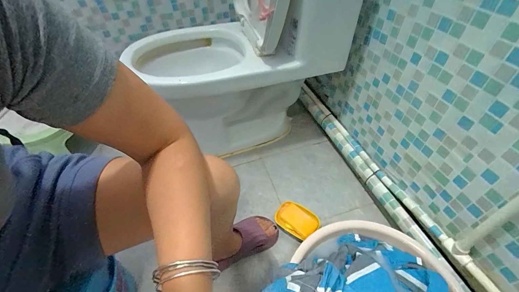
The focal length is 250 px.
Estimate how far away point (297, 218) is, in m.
0.737
